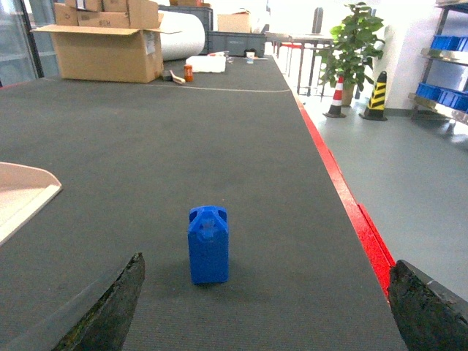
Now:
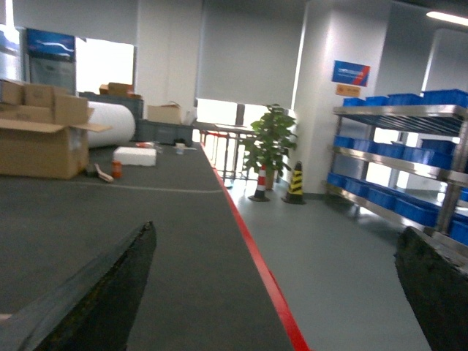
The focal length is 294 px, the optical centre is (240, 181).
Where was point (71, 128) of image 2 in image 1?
[145, 31]
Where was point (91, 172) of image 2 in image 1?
[166, 76]
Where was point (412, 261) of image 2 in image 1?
on the gripper
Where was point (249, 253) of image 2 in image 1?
[311, 137]
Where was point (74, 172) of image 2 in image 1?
[151, 77]
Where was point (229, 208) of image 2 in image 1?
[297, 105]
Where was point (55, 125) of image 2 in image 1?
[131, 29]
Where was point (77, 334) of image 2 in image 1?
on the gripper
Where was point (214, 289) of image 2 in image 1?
[273, 158]
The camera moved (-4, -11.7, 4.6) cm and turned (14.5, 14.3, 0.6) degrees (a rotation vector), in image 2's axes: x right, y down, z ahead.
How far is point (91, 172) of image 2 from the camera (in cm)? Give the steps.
In image 1: (166, 76)
Lens distortion: small
Corrected for the turn = (166, 76) rotated by (-14.5, -14.3, -0.6) degrees = (87, 150)
Shift in y = 150 − 172 = -22 px
Pixels from centre = 150 − 181 = -31 px
Depth = (focal length × move down − pixels from centre × move ahead) ÷ shift = (294 × (-11.7) − (-31) × 4.6) ÷ (-22) = (-3439.8 − (-142.6)) ÷ (-22) = -3297.2 ÷ (-22) = 149.9 cm
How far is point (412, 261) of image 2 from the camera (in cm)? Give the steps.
In image 1: it moves with the camera, so can't triangulate
Estimated depth ≈ 8.7 cm
